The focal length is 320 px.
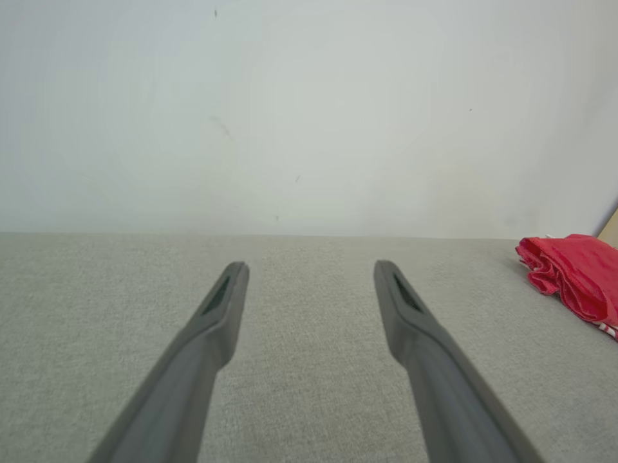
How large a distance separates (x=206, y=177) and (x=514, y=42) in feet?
2.296

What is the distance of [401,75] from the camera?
23.77 inches

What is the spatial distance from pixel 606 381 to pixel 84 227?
28.25 inches

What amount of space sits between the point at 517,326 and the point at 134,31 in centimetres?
59.7

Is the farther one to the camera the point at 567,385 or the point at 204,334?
the point at 567,385

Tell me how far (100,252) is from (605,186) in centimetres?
143.0

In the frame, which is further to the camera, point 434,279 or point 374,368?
point 434,279

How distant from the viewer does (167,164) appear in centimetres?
53.5

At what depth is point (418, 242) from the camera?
45.4 centimetres

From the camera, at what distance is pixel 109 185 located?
0.519 metres

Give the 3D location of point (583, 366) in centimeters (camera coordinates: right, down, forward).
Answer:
(24.2, 12.0, 28.0)

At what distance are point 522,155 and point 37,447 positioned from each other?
1.026 metres

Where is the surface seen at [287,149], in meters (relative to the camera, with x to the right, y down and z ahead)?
(-0.043, -0.157, 0.598)

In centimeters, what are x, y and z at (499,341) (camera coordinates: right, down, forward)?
(16.6, 9.6, 28.2)

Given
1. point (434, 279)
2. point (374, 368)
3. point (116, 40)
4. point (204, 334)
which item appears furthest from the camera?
point (116, 40)

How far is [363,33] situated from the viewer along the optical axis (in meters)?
0.541

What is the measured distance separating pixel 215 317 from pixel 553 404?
277 millimetres

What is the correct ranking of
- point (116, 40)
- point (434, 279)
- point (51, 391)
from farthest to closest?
point (116, 40), point (434, 279), point (51, 391)

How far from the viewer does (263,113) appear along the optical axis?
54.8 cm

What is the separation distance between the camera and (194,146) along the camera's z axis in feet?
1.757

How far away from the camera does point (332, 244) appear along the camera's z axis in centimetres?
38.9

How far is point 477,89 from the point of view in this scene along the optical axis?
682mm

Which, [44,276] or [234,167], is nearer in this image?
[44,276]
